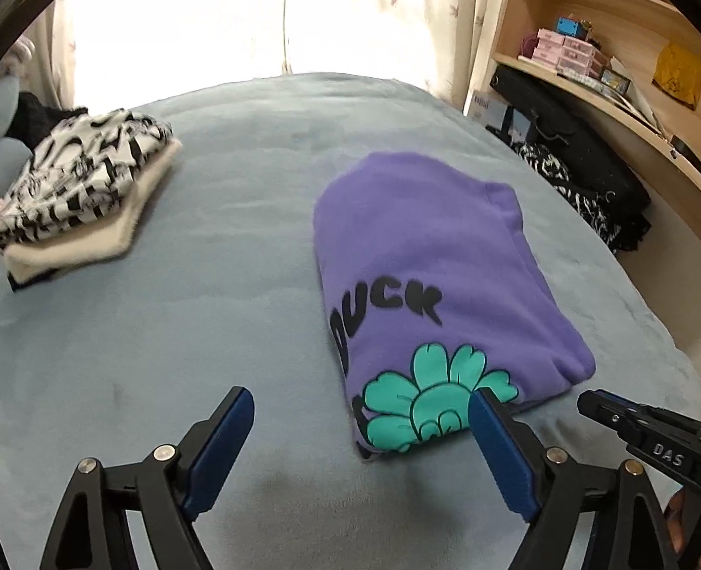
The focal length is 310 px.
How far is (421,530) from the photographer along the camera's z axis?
15.7cm

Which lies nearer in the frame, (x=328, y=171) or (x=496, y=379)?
(x=496, y=379)

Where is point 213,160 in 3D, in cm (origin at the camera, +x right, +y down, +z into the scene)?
(-24.8, -23.1, 48.5)

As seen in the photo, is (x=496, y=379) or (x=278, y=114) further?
(x=278, y=114)

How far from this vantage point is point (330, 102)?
72.9cm

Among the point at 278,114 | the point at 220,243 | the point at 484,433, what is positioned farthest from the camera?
the point at 278,114

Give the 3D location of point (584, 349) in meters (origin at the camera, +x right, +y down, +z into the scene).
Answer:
(0.207, 0.052, 0.209)

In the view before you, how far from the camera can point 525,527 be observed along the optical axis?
152mm

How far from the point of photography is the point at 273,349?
25.2 cm

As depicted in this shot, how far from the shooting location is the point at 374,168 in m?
0.280

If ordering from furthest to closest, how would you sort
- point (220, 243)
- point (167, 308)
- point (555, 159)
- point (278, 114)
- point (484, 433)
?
point (555, 159) > point (278, 114) > point (220, 243) > point (167, 308) > point (484, 433)

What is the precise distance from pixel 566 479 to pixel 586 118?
48.35 inches

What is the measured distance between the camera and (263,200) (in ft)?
1.300

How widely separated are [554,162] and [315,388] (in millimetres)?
1047

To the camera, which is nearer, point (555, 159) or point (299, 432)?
point (299, 432)

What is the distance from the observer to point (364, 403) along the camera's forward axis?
0.579ft

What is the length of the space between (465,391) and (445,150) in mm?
565

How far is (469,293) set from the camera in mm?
200

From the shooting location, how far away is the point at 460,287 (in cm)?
20.2

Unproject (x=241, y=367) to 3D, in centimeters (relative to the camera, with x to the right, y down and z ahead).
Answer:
(-9.1, 6.7, 23.7)

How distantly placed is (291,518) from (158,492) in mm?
152

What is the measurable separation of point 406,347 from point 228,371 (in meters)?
0.149

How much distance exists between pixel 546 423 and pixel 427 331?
165 millimetres
